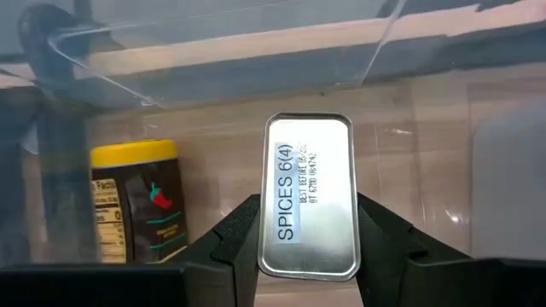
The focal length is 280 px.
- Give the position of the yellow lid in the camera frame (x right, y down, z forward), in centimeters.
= (-7.7, -0.2, 15.7)
